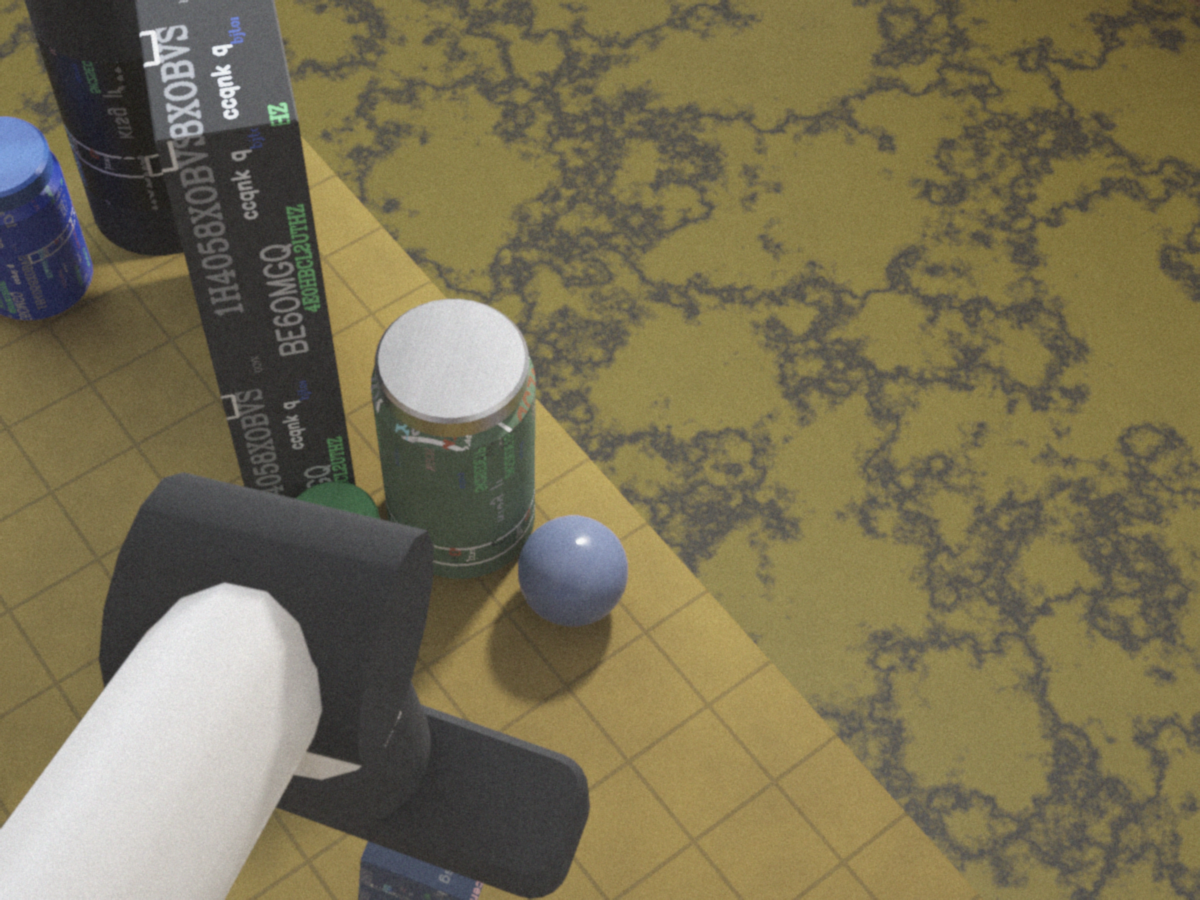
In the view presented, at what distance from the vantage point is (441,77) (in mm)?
2095

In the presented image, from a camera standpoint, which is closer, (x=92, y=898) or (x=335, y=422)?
(x=92, y=898)

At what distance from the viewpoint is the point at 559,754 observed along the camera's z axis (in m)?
0.52

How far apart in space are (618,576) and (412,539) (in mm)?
487

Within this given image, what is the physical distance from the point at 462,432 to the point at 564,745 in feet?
0.57

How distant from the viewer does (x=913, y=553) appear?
69.13 inches

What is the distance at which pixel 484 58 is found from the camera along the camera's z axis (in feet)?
6.94

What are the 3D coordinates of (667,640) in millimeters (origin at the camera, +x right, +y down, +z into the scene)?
(35, 98, 902)

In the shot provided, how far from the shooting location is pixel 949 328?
1.91 metres

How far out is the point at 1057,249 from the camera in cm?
198.0

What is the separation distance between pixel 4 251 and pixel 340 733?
642mm

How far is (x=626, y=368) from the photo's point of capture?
186.9cm

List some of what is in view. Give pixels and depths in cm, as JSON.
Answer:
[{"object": "jar", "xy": [457, 432], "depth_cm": 80.2}, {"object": "ball", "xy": [572, 571], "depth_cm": 86.2}]

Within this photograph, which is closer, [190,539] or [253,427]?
[190,539]

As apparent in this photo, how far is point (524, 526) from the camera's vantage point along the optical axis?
90.5cm

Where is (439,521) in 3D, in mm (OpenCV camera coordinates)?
(-79, 35, 863)

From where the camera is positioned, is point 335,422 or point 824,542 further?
point 824,542

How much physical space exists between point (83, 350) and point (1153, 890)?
1.08 m
